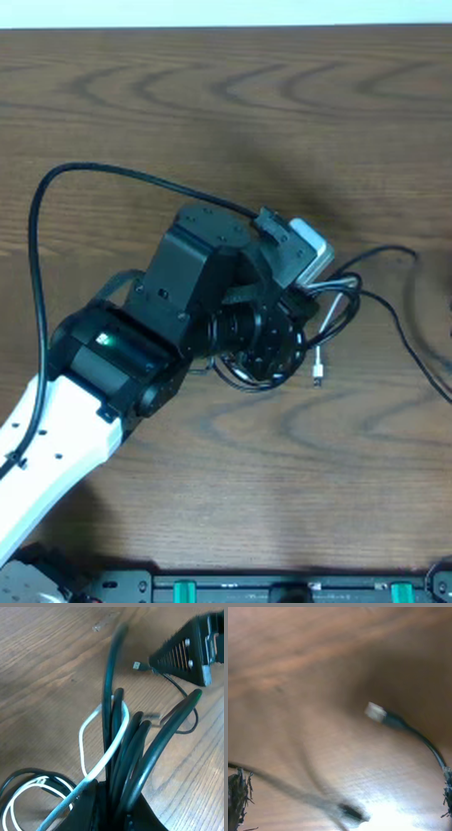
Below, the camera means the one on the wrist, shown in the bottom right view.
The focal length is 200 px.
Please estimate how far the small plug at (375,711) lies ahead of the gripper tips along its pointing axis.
For the fingertips to be even with the small plug at (375,711), the arm must advance 0.10 m.
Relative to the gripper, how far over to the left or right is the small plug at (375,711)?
The side offset from the fingertips to the small plug at (375,711) works out to 0.03 m right.
